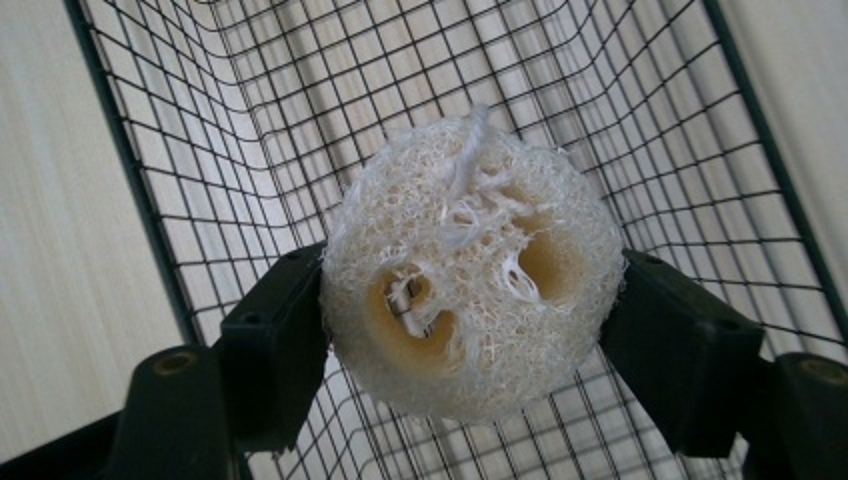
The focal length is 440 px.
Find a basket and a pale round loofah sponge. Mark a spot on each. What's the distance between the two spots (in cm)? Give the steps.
Basket: pixel (257, 91), depth ~ 18.9 cm
Pale round loofah sponge: pixel (475, 261), depth ~ 7.1 cm
Difference in the image plane ~ 10.6 cm
Depth difference = 18.9 - 7.1 = 11.8 cm
Distance = sqrt(difference in the image plane**2 + depth difference**2) = sqrt(10.6**2 + 11.8**2) = 15.9 cm
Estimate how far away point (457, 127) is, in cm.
7.1
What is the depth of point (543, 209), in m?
0.07
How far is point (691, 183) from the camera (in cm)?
17.2
